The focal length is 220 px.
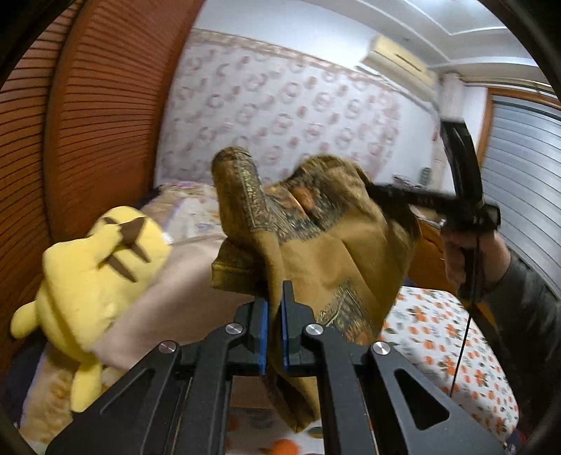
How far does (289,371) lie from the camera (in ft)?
0.211

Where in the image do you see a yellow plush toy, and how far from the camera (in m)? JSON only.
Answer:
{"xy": [95, 273], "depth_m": 0.277}

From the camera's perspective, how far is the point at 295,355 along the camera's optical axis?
67 mm

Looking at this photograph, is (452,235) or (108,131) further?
(108,131)

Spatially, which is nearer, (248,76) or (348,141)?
(248,76)

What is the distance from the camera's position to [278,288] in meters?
0.102

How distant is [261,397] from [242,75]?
2095 millimetres

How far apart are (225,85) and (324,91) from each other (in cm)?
90.7

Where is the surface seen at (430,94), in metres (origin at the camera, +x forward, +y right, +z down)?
(1.457, 1.636, -1.489)

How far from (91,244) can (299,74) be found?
79.56 inches

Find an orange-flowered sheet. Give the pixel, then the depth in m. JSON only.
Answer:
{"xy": [442, 343], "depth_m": 0.278}

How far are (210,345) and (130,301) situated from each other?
393 millimetres

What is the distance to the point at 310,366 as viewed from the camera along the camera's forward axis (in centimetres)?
6.4

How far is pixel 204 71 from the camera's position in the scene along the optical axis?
1454 millimetres

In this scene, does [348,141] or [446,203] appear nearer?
[446,203]

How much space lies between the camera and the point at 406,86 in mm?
1529

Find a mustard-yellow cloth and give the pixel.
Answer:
(326,242)

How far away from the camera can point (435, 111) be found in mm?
1681

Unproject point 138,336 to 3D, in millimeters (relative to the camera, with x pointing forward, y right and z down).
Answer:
(158, -128, 95)

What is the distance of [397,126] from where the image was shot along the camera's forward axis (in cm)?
180.8

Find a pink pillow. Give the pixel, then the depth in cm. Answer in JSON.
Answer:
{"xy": [182, 308], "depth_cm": 20.4}
